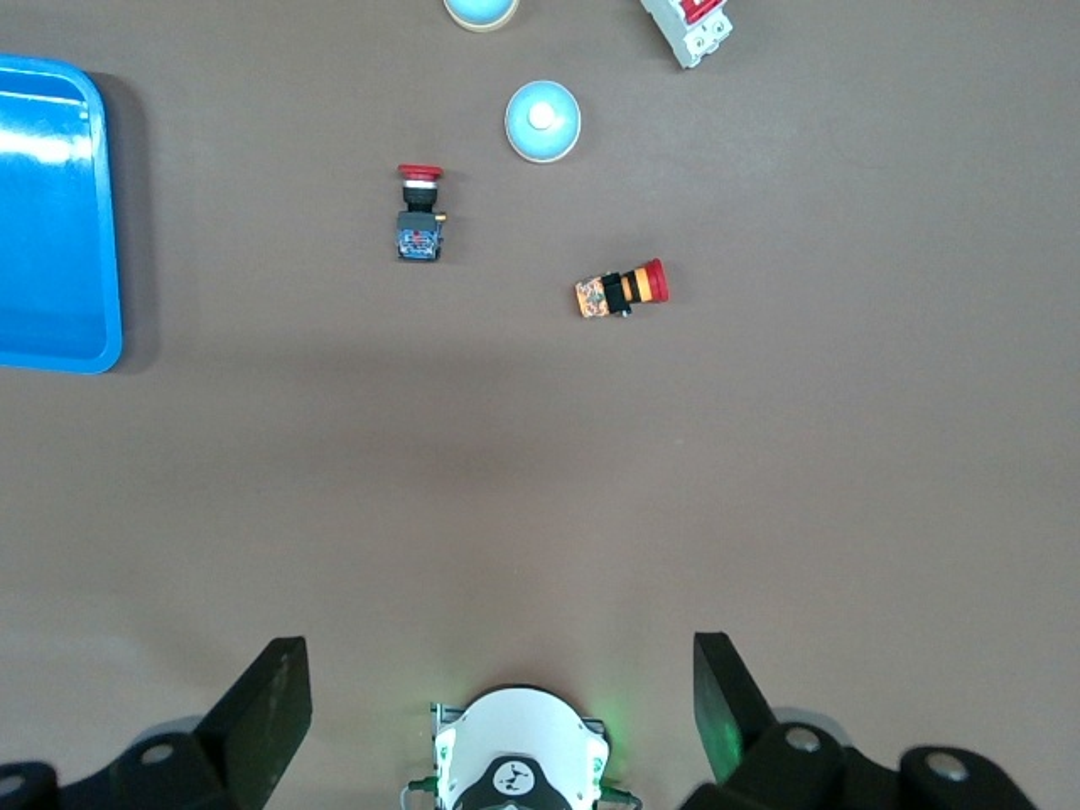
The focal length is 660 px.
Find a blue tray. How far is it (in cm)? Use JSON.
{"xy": [103, 221], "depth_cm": 56.0}
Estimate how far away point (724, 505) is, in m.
0.636
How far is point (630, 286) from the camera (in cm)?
56.0
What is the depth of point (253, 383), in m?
0.624
